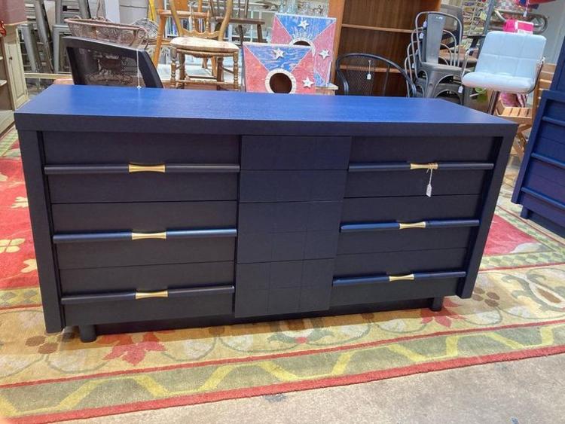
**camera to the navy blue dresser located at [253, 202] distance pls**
2.11 m

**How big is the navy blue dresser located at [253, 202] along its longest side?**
1.51 m

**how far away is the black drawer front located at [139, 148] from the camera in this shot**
1.97 m

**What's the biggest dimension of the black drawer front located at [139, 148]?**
0.58 m

